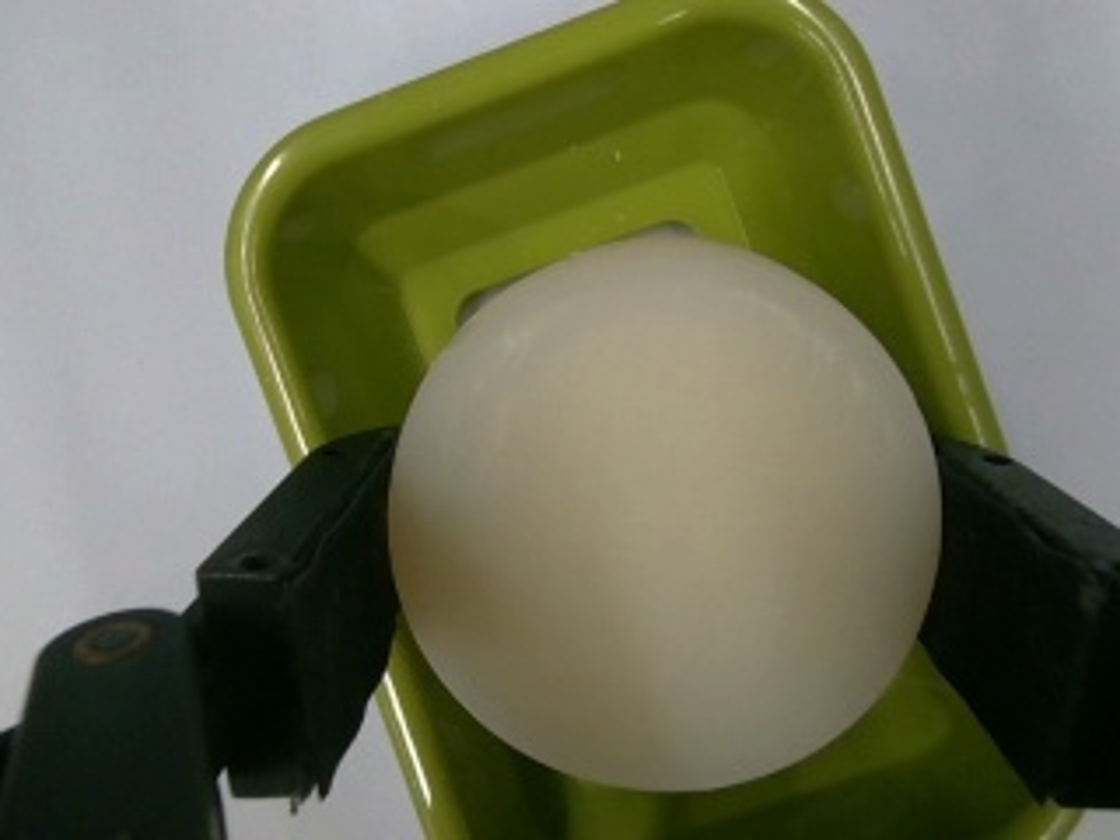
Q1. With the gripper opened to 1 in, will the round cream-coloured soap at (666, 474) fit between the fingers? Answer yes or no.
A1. no

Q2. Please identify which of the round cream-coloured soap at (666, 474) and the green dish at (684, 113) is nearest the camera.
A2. the round cream-coloured soap

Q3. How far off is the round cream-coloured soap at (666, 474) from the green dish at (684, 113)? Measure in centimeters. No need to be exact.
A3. ~7 cm

